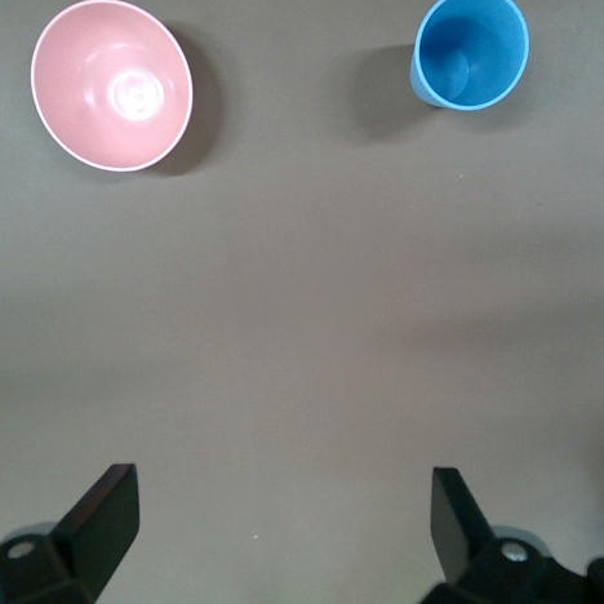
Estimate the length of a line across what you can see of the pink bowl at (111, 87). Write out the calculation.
True size ~ 13.4 cm
Edges: (32, 85), (191, 85)
Size in the image = 191 - 32 = 159 px
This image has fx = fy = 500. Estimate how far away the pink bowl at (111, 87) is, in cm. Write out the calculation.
Depth = focal length * true size / size in the image = 500 * 13.4 / 159 = 42.1 cm
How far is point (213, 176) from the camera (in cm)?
49.0
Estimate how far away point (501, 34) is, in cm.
39.0
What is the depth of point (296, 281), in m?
0.52
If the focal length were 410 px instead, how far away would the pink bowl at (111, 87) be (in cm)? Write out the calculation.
Depth = focal length * true size / size in the image = 410 * 13.4 / 159 = 34.6 cm
